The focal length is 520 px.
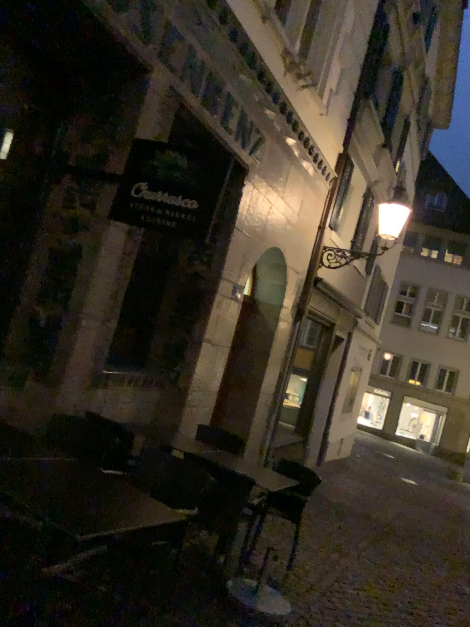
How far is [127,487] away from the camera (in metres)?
2.36

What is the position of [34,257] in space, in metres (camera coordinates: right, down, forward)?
(-1.47, -0.36, 3.79)

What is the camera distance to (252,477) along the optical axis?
12.7 feet

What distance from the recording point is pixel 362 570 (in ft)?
15.3

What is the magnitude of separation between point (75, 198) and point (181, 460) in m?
2.03

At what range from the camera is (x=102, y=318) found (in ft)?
12.8

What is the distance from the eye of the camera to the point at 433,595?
4535 millimetres

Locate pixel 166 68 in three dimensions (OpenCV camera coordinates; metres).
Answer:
(-0.52, -1.82, 3.95)

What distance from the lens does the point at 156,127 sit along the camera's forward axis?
3920mm

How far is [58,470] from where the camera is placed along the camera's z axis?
7.52ft

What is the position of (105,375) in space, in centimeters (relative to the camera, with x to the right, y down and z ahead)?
(-112, 59, 447)

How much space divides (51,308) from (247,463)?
1969mm

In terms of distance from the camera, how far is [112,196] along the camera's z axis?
140 inches

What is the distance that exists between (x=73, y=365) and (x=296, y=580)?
7.77 ft

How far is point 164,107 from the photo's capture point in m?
3.98
